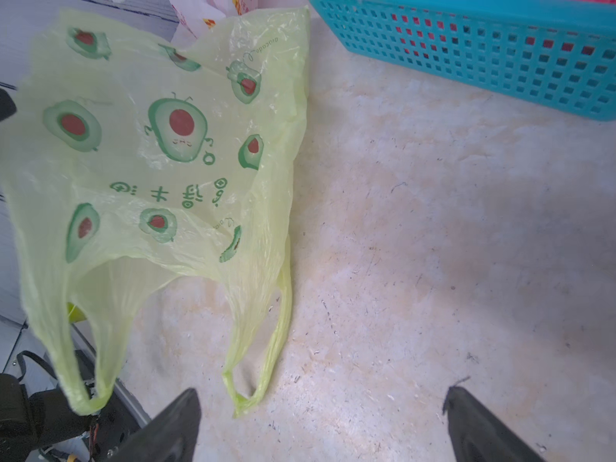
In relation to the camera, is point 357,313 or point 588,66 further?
point 357,313

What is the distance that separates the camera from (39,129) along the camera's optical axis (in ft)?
0.72

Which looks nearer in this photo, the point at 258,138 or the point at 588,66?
the point at 588,66

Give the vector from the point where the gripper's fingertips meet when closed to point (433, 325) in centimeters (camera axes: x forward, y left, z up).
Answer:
(11.4, -9.9, -1.9)

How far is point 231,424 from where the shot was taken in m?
0.28

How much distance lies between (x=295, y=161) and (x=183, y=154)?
122 mm

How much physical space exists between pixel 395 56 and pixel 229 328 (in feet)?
1.08

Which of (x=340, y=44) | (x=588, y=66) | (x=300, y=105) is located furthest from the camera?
(x=340, y=44)

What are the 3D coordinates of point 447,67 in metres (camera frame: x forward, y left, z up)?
(0.229, -0.126, 0.136)

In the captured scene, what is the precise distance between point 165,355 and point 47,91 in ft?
0.93

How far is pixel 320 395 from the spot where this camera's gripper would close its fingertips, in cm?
17.2

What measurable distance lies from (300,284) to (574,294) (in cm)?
22.6

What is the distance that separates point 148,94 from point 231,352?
0.820 feet

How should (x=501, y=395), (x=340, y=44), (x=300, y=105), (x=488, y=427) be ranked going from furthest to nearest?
(x=340, y=44) > (x=300, y=105) > (x=501, y=395) > (x=488, y=427)

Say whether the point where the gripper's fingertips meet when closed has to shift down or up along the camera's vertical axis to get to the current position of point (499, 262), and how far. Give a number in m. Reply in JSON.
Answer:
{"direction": "up", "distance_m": 0.031}

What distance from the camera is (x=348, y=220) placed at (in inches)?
10.57

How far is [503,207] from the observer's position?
20.3 centimetres

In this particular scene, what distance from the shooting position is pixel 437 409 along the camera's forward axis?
0.628 ft

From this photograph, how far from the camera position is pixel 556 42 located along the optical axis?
0.15m

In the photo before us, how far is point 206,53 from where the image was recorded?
0.32 metres

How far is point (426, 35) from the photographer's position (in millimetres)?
208

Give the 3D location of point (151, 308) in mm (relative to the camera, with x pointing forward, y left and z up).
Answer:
(384, 222, -105)

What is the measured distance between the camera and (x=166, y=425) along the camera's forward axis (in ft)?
0.25

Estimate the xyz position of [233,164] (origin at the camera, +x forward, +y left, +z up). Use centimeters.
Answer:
(31.6, 8.7, 7.2)

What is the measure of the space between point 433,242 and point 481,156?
8.3cm

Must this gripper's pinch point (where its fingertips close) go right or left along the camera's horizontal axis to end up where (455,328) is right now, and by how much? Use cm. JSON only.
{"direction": "right", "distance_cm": 11.3}

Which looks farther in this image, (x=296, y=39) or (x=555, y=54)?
(x=296, y=39)
